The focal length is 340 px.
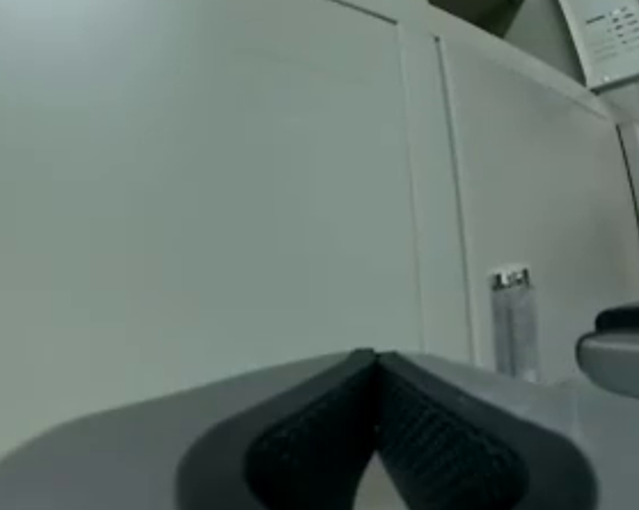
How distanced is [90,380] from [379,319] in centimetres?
10.9

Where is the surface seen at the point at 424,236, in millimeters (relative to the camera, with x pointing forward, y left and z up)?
(161, -50, 8)

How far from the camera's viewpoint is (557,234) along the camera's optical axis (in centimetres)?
20.8

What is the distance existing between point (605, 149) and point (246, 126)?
349 mm

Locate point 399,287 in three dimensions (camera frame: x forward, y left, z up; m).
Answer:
(0.154, -0.035, -0.015)

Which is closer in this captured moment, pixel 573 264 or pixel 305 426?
pixel 305 426

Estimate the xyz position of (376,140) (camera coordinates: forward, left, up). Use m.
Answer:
(0.155, -0.026, 0.054)

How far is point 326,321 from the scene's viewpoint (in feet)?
0.458

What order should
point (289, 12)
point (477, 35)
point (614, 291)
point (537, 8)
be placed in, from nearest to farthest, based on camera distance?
point (289, 12)
point (477, 35)
point (614, 291)
point (537, 8)

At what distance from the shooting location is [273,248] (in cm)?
13.3

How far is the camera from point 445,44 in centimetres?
18.1

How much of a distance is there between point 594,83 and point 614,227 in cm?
16.5

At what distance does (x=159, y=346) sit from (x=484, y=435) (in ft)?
0.328

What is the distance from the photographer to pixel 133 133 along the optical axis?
0.115 metres

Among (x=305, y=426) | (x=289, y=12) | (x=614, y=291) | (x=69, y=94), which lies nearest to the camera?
(x=305, y=426)

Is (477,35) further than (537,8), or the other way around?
(537,8)

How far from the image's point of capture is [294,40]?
140mm

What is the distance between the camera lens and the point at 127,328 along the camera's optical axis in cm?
11.2

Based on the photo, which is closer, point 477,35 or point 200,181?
point 200,181

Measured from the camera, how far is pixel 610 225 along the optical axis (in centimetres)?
24.9

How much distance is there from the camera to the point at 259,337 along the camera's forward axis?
0.423ft

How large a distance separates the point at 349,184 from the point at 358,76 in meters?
0.057

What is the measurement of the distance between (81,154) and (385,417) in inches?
5.22
